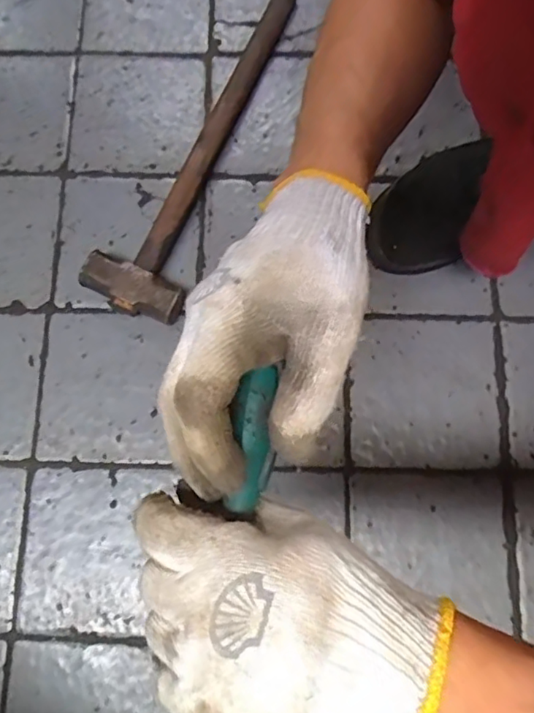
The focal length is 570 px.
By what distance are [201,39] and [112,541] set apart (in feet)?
1.725

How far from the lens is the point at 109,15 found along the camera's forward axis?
58.5 centimetres

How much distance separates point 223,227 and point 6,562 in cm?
38.3

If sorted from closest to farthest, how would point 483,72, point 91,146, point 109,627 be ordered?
point 483,72 < point 109,627 < point 91,146

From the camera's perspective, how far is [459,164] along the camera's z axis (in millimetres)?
566

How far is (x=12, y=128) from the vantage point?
0.575 m

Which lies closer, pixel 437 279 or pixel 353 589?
pixel 353 589

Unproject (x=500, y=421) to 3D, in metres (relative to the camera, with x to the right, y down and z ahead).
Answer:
(0.228, 0.062, 0.573)

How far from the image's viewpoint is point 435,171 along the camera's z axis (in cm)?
56.5

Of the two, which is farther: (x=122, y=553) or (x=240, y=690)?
(x=122, y=553)

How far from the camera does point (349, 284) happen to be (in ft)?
0.913

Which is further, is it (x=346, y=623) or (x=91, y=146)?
(x=91, y=146)

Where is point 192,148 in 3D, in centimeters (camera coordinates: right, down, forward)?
(-7.9, -21.9, 58.5)

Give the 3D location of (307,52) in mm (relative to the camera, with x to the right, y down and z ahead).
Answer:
(44, -336, 608)

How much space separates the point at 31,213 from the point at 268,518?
17.27 inches

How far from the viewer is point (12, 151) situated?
57.8cm

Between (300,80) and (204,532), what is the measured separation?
1.675 feet

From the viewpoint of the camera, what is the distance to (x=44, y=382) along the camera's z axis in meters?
0.567

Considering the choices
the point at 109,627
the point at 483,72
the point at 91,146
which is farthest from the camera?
the point at 91,146

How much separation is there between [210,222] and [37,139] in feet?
0.669

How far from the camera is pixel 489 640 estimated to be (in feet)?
0.816

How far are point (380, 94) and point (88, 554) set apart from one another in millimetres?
460

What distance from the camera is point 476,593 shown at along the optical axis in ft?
1.796
